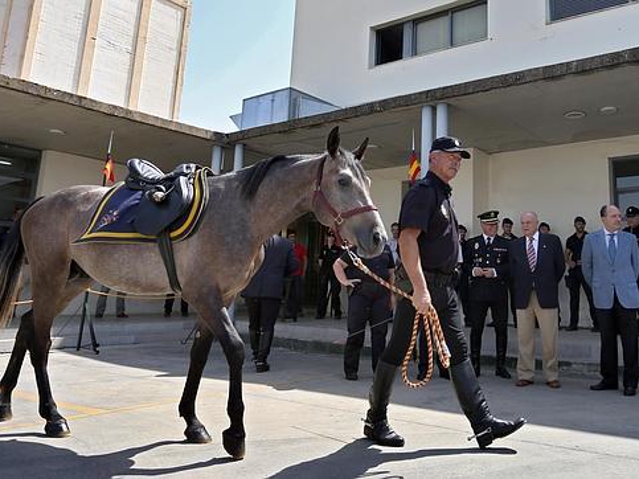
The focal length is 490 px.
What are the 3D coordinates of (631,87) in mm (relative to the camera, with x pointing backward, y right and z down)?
(-6625, 4397, -2135)

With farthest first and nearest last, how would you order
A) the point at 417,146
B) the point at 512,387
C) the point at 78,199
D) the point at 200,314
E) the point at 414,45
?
1. the point at 414,45
2. the point at 417,146
3. the point at 512,387
4. the point at 78,199
5. the point at 200,314

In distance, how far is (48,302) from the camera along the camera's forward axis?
12.3ft

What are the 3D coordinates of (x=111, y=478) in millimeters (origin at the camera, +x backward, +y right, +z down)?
(-2617, -1065, 1231)

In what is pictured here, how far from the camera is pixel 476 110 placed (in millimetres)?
7812

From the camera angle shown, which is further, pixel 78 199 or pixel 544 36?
pixel 544 36

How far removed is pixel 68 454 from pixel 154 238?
1357mm

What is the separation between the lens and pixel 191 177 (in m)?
3.46

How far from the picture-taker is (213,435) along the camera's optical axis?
3.42 m

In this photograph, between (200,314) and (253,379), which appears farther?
(253,379)

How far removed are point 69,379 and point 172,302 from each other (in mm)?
6346

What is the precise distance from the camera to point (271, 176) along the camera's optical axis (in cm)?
324

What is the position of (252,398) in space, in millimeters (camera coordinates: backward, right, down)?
(-4742, -636, 1520)

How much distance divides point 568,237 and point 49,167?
37.1ft

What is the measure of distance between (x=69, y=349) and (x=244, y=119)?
5.98 meters

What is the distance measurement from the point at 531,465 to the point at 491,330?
240 inches

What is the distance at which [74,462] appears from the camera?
288cm

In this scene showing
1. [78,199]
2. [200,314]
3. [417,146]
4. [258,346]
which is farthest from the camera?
[417,146]

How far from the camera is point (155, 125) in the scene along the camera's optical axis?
9.26 metres

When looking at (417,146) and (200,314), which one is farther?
(417,146)

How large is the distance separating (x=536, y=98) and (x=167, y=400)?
6.40 m

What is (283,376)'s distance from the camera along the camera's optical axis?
6.14m

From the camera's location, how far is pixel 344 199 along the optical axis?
292 cm
